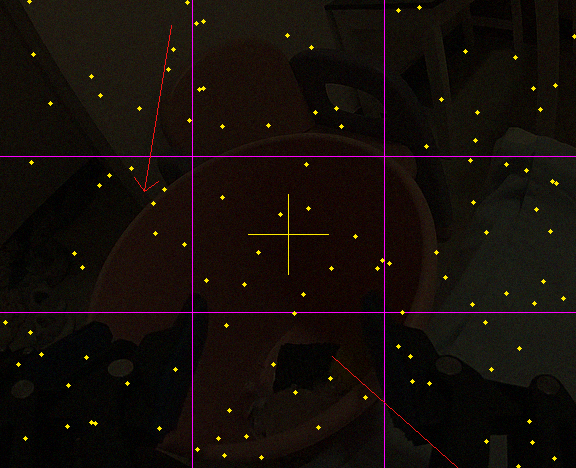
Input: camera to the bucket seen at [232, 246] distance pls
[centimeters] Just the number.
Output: 31.6
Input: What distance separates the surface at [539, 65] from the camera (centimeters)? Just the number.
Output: 46.1
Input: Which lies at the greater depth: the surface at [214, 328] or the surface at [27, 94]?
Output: surface at [27, 94]
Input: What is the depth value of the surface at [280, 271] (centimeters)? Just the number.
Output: 35.2
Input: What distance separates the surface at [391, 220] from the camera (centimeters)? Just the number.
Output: 20.6
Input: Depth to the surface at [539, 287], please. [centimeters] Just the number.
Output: 14.4
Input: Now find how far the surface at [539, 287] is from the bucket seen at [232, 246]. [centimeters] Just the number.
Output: 24.7
